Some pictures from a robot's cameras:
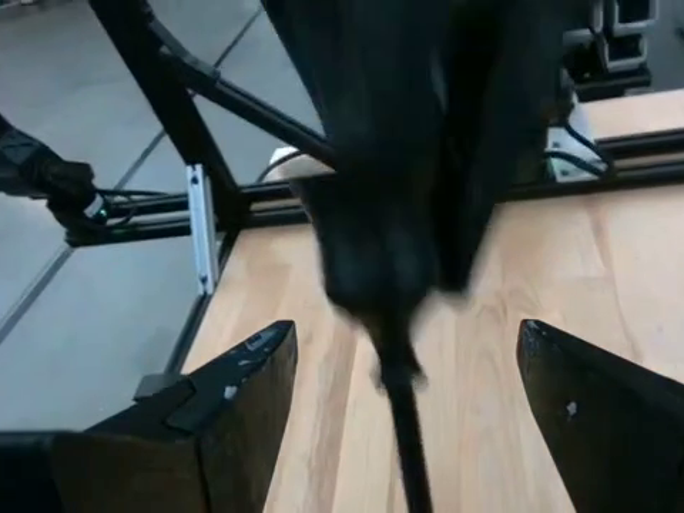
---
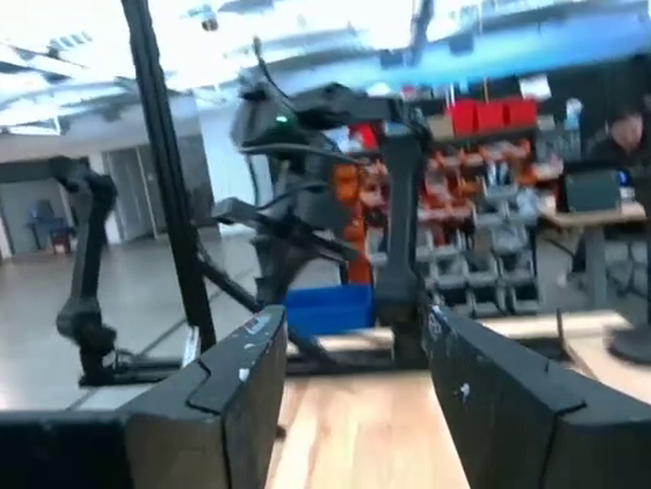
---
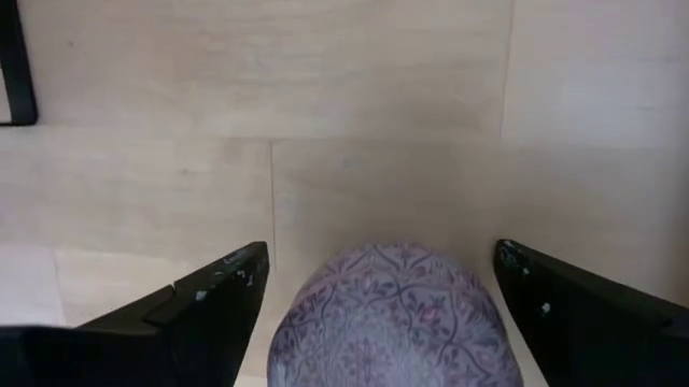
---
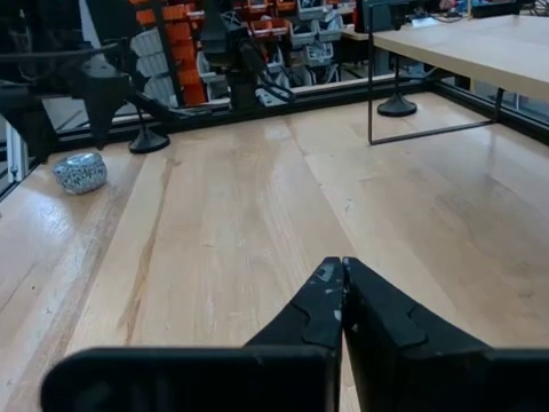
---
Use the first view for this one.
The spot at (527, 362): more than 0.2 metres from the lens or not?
No

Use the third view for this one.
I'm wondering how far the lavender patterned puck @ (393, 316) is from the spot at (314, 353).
0.02 metres

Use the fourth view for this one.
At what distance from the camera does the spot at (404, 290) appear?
0.28 metres

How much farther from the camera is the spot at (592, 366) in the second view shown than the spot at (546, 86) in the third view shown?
0.32 metres

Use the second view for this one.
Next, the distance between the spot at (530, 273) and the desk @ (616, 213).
0.46 metres

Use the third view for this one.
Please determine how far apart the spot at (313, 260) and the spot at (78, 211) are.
0.10 metres

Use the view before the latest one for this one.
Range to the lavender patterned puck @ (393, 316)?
0.07 metres

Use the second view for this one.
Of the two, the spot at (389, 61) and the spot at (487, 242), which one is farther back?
The spot at (389, 61)

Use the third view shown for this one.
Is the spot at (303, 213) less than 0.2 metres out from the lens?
Yes

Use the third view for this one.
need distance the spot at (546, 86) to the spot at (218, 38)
0.10 metres

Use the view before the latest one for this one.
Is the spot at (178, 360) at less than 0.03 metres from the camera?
No

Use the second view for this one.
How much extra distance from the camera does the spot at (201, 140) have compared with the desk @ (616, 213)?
3.46 metres

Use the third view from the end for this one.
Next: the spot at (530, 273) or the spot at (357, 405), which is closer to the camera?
The spot at (357, 405)

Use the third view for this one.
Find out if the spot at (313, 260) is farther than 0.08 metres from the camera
Yes

